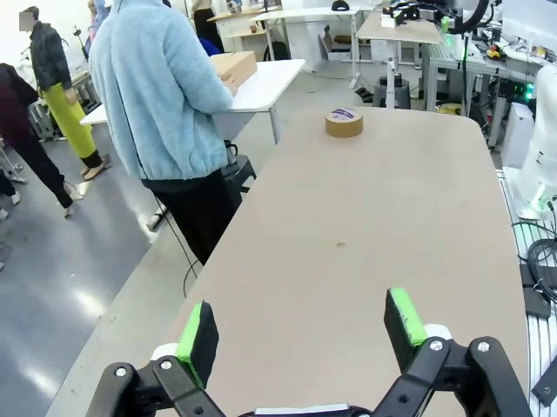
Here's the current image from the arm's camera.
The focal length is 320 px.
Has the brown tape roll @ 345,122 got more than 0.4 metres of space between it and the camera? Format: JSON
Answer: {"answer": true}
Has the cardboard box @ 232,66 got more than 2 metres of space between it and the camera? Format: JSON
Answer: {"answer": false}
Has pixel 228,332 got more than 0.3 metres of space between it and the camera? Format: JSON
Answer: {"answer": true}
